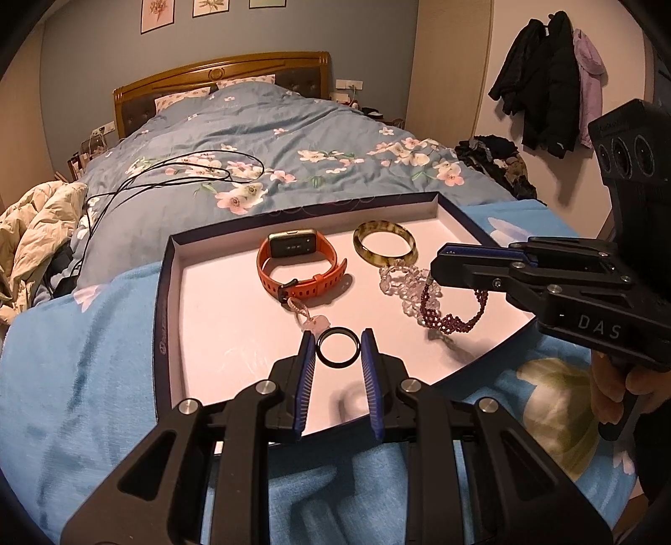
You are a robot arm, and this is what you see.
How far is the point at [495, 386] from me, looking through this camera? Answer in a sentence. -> I'd estimate 15.0 centimeters.
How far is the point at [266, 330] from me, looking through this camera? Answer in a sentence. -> I'd estimate 17.6 centimeters.
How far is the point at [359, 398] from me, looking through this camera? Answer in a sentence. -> I'd estimate 14.6 centimeters.
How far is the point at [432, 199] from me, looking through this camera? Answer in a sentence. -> I'd estimate 28.7 centimeters.
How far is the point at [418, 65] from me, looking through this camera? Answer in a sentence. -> I'd estimate 176.0 centimeters.
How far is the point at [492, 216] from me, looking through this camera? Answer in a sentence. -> I'd estimate 32.6 centimeters.
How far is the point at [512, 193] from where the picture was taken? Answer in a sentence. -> It's about 120.6 centimeters away.
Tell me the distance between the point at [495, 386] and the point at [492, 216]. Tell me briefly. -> Roughly 26.7 centimeters.
